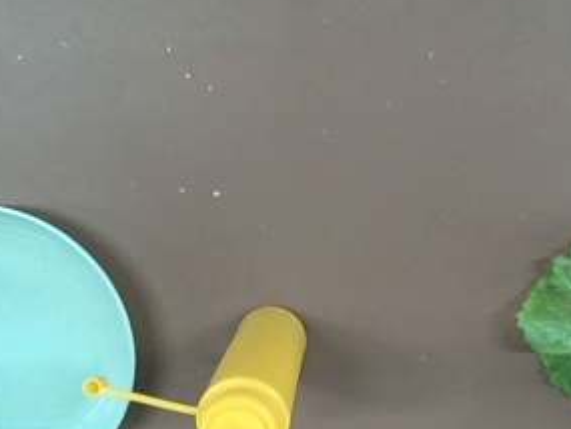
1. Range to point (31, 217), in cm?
50.9
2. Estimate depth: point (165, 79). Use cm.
50.9
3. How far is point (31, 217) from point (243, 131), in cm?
14.6
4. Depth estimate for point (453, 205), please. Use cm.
50.1
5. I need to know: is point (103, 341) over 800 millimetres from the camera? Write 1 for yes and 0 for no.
0
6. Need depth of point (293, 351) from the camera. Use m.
0.460
